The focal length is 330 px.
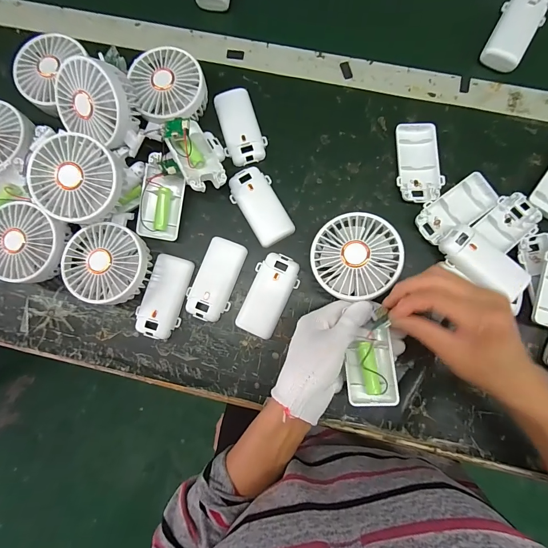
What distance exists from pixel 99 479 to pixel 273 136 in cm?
129.2

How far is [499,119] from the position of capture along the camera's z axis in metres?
0.400

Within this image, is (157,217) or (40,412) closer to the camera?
(157,217)

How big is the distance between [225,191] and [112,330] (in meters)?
0.209

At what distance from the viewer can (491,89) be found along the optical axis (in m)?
0.404

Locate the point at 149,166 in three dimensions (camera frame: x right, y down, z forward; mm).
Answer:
(-139, -121, 366)

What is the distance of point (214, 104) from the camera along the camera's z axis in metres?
0.405

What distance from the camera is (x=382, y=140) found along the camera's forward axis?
1.308 feet

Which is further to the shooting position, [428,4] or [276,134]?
[428,4]

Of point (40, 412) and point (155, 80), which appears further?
point (40, 412)

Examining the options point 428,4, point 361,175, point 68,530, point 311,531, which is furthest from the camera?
point 68,530

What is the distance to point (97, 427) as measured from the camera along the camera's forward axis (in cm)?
112.4

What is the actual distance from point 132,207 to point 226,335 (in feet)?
0.615

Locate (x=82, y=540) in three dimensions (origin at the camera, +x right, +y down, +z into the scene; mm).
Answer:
(-655, 913, 1115)

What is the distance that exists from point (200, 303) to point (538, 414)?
1.045ft

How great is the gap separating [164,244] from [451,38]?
0.516m

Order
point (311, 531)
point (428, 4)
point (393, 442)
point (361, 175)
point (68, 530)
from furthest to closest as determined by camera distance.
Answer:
point (68, 530) → point (428, 4) → point (361, 175) → point (393, 442) → point (311, 531)

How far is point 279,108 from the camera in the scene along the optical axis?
407 millimetres

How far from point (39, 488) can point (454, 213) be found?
4.991ft

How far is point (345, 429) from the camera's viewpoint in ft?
1.159

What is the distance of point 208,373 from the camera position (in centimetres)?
36.7

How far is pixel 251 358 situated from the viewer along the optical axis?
1.202 feet

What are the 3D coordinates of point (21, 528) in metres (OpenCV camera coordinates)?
(-0.884, 0.890, 1.141)
